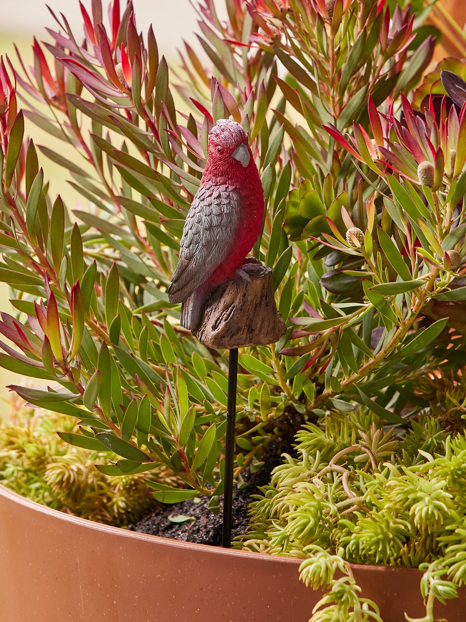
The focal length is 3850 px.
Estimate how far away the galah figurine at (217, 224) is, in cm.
207.9
